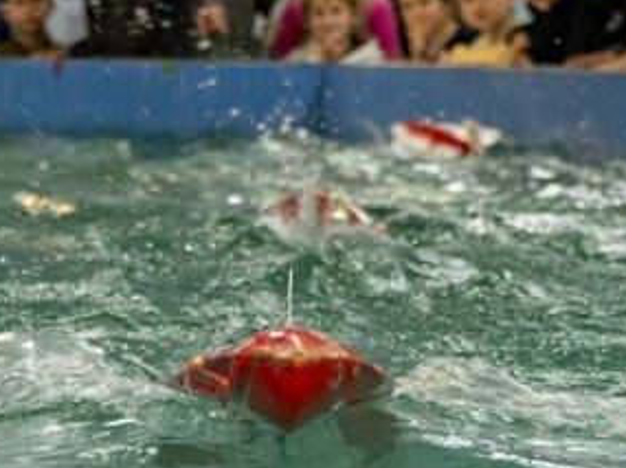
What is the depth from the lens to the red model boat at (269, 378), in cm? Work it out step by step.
Edge pixels: (177, 377), (385, 380)
True size parallel to the image plane: about 22.6 cm
Size in the image = sqrt((385 - 177)^2 + (380 - 377)^2) = 208 px
Focal length: about 2440 px
Depth = focal length * true size / size in the image = 2440 * 22.6 / 208 = 265.1 cm
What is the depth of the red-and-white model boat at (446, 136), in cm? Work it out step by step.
Edge pixels: (390, 133), (503, 136)
True size parallel to the image plane: about 31.7 cm
Size in the image = sqrt((503 - 390)^2 + (136 - 133)^2) = 113 px
Depth = focal length * true size / size in the image = 2440 * 31.7 / 113 = 684.5 cm
